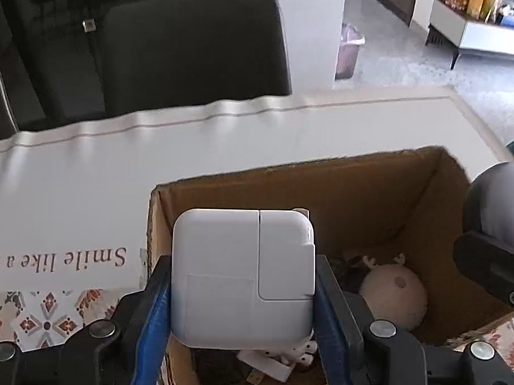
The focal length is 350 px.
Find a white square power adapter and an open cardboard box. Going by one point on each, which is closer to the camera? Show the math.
White square power adapter: pixel (242, 277), depth ~ 9.7 cm
Open cardboard box: pixel (391, 182), depth ~ 26.6 cm
Depths: 9.7 < 26.6
Closer: white square power adapter
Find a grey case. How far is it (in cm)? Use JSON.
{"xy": [513, 210], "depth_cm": 10.3}
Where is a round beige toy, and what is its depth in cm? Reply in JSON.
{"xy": [393, 291], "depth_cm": 27.7}
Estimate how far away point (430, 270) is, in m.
0.28
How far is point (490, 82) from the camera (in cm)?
191.8
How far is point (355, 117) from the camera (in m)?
0.52
